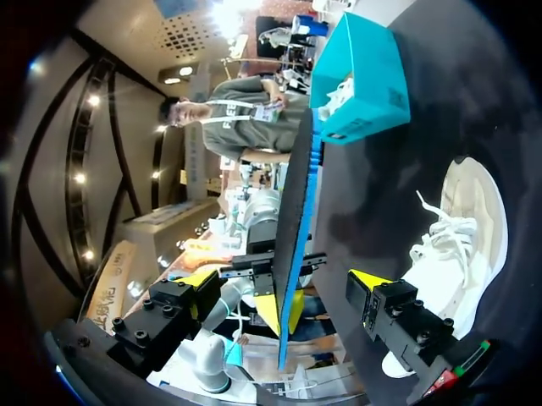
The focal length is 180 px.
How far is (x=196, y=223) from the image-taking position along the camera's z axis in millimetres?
6069

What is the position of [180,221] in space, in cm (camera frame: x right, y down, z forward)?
(-338.3, 43.5, 519.4)

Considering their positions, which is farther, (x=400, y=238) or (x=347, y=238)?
(x=347, y=238)

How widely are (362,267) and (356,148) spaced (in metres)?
0.36

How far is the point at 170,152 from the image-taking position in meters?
5.72

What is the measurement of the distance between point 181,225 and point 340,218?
5898mm

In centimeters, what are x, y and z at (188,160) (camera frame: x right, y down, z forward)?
(-370.2, -186.9, 609.2)

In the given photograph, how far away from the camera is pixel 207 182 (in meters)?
6.61

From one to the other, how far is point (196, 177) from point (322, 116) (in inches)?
275.68

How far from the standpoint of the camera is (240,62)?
443.3 cm

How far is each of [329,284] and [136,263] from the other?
5.19 m

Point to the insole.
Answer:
(295, 220)

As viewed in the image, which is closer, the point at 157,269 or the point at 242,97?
the point at 242,97

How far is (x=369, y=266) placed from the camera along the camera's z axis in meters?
0.40

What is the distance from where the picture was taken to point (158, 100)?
4.25 metres

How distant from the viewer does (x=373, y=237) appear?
1.330 feet

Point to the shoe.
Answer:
(461, 228)

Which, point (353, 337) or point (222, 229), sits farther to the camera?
point (222, 229)

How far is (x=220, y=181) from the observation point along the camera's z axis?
21.765 feet
